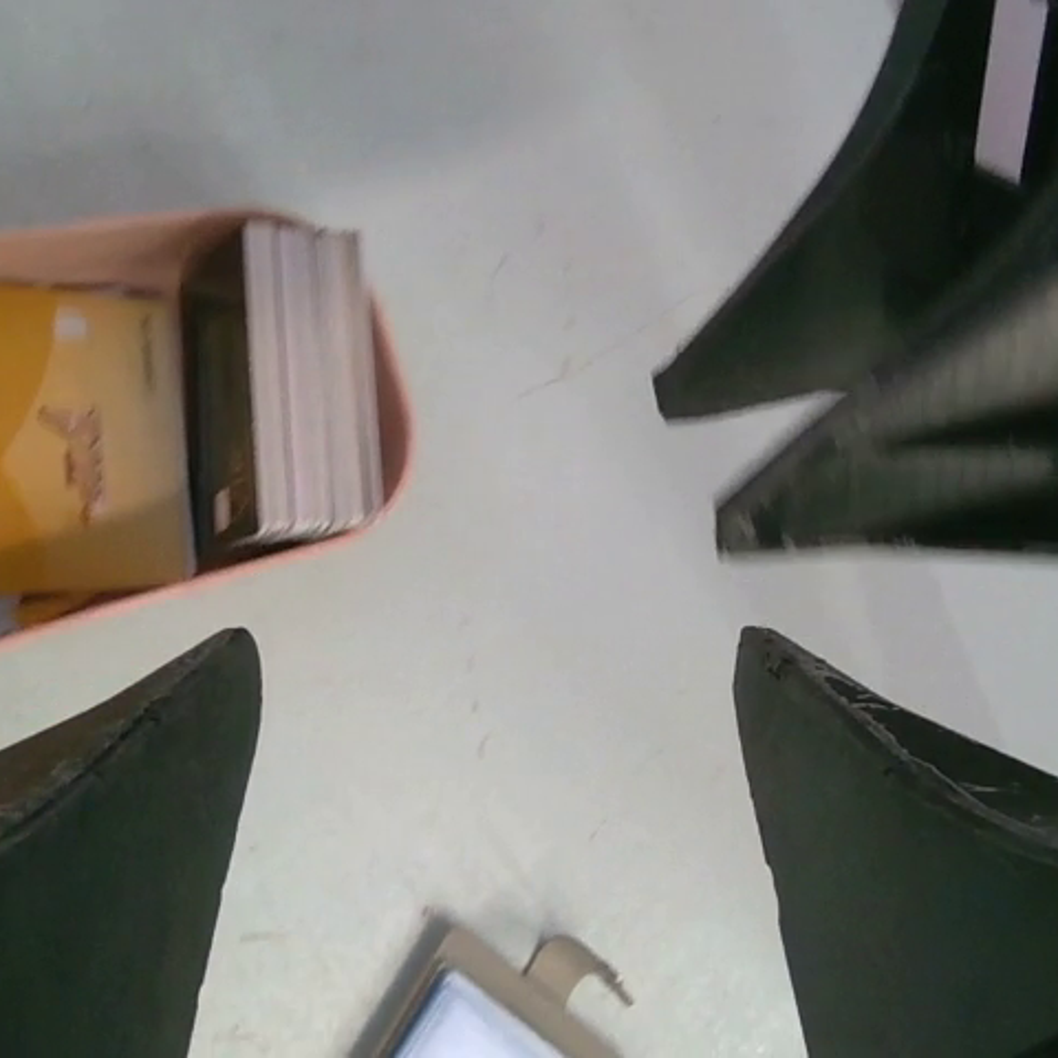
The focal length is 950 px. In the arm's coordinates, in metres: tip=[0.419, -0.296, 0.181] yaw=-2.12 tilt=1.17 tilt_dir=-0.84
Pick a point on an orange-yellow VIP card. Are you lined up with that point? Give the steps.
Orange-yellow VIP card: at (76, 351)
Going straight down, the gripper lands at: (189, 683)
Offset right in the picture ≈ -0.042 m
Offset up in the picture ≈ 0.092 m
Picture right, in the arm's axes = (cos(yaw), sin(yaw)) = (cos(-2.12), sin(-2.12)) = (-0.522, -0.853)
Picture up, in the arm's axes = (-sin(yaw), cos(yaw)) = (0.853, -0.522)
Move = offset right × picture right + offset up × picture up = -0.042 × (-0.522, -0.853) + 0.092 × (0.853, -0.522) = (0.100, -0.012) m
Goal = tip + move = (0.419, -0.296) + (0.100, -0.012) = (0.519, -0.308) m
Distance to move = √(0.100² + (-0.012)²) = 0.101 m
Lined up (within 0.02 m)? 0.101 ≥ 0.02, so no
